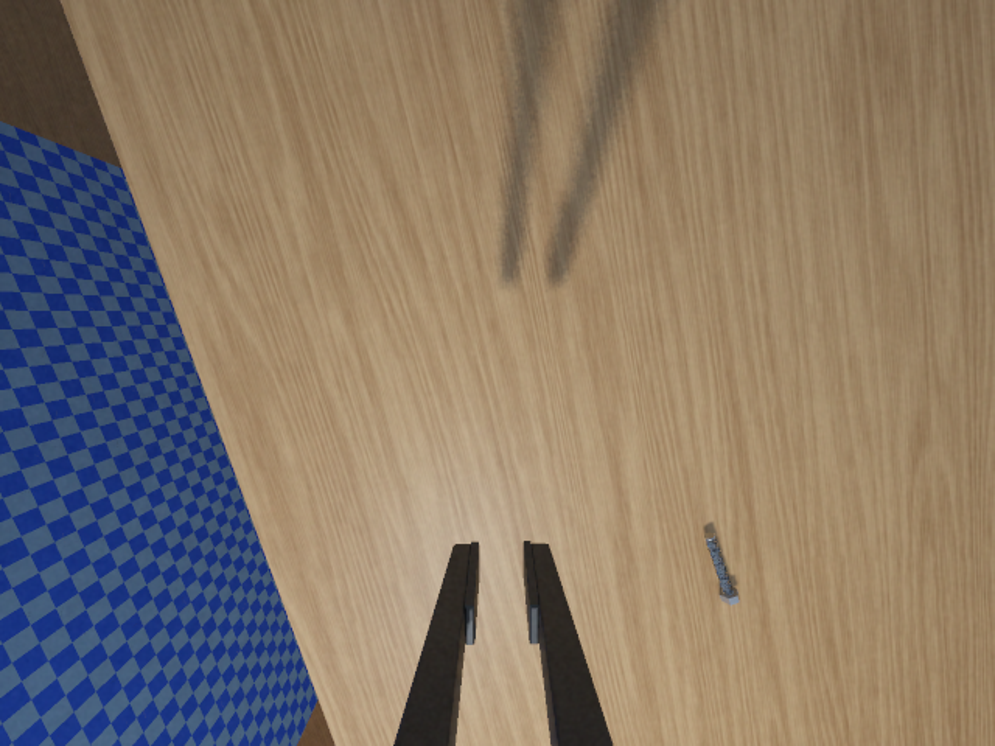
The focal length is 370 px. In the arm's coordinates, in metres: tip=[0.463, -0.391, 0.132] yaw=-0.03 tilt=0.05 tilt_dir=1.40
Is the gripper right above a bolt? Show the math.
Bolt: at (722, 572)
Where the gripper would land: (499, 446)
Error right in the image ≈ 0.129 m
Error up in the image ≈ -0.075 m
Image right, in the arm's axes = (cos(yaw), sin(yaw)) = (cos(-0.03), sin(-0.03)) = (1.000, -0.030)
Image up, in the arm's axes = (-sin(yaw), cos(yaw)) = (0.030, 1.000)
Move = error right × image right + error up × image up = 0.129 × (1.000, -0.030) + (-0.075) × (0.030, 1.000) = (0.127, -0.079) m
New position = tip + move = (0.463, -0.391) + (0.127, -0.079) = (0.590, -0.470) m
Distance to move = √(0.127² + (-0.079)²) = 0.150 m
Lined up (within 0.02 m)? 0.150 ≥ 0.02, so no
